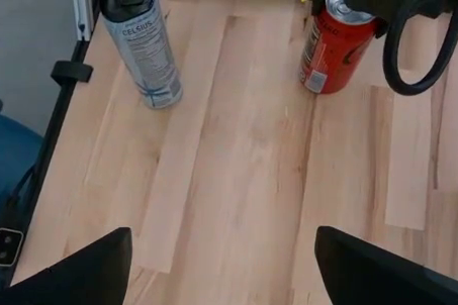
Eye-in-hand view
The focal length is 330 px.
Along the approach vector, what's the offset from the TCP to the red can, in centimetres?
24.9 centimetres

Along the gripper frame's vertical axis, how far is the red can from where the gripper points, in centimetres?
up 8.5 centimetres

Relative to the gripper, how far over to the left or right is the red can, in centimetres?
right 13.1 centimetres

